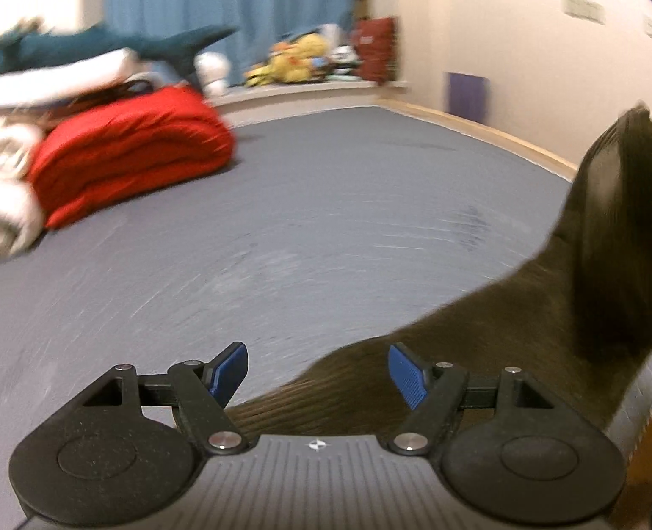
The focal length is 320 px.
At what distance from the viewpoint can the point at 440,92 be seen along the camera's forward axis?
1.400 metres

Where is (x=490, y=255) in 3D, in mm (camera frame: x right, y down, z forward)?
(262, -16, 446)

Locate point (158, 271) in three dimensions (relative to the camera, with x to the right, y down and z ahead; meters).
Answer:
(-0.273, 0.010, 0.455)

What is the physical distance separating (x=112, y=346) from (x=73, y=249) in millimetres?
373

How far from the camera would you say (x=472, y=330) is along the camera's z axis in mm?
299

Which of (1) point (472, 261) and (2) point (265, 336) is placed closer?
(2) point (265, 336)

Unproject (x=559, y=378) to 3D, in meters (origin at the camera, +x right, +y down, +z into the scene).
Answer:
(0.250, 0.121, 0.247)

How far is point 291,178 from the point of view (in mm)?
713

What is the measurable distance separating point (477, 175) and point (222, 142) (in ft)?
2.176

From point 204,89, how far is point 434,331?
94.0 centimetres

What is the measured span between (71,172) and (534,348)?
0.968 meters

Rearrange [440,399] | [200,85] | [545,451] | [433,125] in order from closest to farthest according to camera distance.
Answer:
[545,451], [440,399], [200,85], [433,125]

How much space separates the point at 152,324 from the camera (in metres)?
0.368

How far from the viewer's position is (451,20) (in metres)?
1.125

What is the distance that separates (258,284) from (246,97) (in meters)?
1.131

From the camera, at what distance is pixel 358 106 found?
1.422 meters

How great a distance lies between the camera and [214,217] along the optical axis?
584 mm

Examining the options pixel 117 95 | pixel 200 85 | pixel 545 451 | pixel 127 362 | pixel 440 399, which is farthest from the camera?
pixel 200 85

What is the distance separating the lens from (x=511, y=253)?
446 millimetres

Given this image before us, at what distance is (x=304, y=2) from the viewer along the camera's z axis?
1569mm

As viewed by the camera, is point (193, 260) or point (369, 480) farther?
point (193, 260)

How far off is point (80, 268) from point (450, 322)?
63.9 cm
